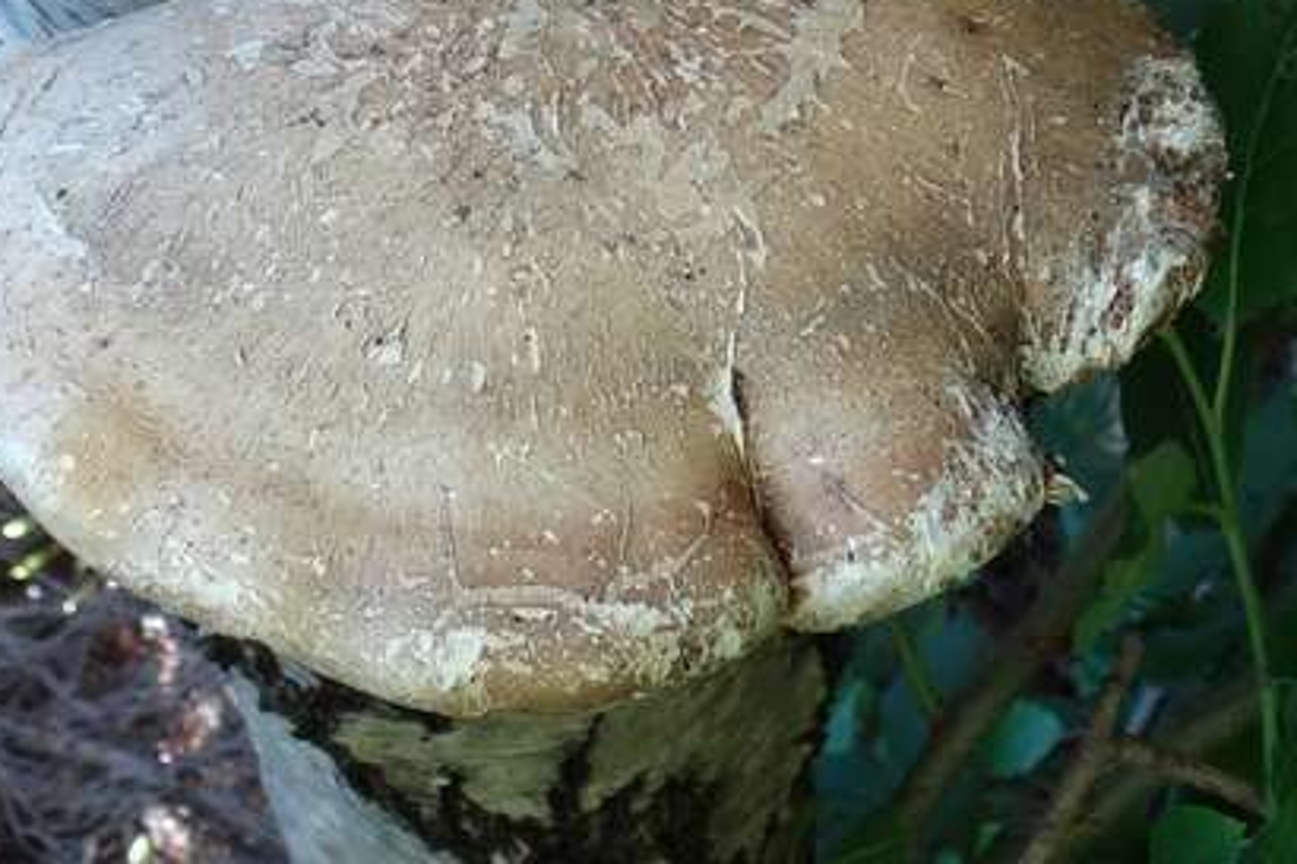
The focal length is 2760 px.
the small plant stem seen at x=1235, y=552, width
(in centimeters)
roughly 0.3 cm

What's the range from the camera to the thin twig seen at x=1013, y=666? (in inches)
That's 20.7 in.

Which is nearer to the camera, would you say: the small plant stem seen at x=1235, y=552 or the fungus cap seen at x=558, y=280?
Going with the fungus cap.

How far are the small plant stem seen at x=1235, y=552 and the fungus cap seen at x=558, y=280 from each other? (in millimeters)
I get 183 mm.

